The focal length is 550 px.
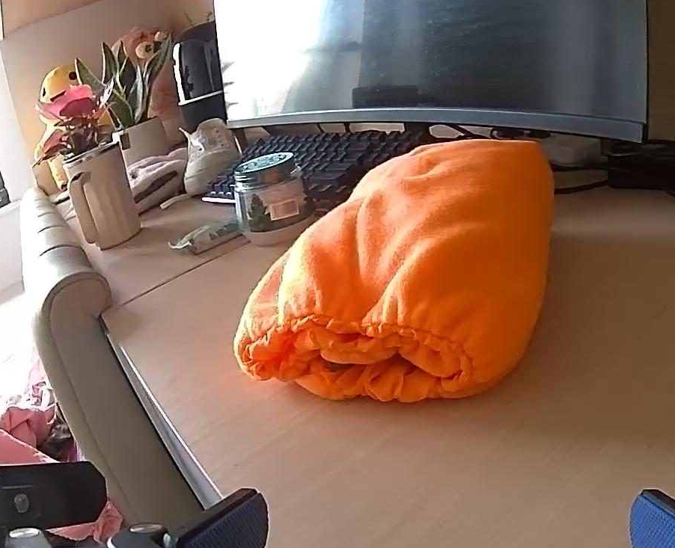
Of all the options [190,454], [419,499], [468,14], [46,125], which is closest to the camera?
[419,499]

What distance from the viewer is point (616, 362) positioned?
0.27 metres

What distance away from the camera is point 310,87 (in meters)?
0.67

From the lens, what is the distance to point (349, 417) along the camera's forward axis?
29.0cm

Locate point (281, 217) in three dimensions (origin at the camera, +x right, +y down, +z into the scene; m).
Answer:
(-0.055, -0.055, 0.543)

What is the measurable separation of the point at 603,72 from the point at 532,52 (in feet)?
0.22

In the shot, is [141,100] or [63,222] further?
[141,100]

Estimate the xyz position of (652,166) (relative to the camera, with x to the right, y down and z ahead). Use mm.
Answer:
(298, -114, 471)

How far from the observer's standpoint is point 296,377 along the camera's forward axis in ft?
1.03

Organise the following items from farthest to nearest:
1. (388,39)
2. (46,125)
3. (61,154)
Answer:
(46,125) > (61,154) > (388,39)

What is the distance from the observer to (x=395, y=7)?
510 mm

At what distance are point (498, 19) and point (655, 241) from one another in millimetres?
224

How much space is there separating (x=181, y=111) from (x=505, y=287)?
3.415 feet

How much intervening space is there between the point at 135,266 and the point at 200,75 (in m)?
0.64

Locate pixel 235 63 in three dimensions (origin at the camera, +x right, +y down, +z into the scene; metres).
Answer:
(-0.167, -0.326, 0.813)

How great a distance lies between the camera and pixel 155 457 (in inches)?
23.03

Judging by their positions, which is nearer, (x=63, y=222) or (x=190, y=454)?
(x=190, y=454)

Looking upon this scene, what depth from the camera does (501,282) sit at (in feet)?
0.89

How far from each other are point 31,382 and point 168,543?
3.896 ft

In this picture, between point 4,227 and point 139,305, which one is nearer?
point 139,305

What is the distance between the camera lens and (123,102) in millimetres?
1265

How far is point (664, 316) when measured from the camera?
295mm

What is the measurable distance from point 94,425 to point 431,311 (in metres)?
0.44
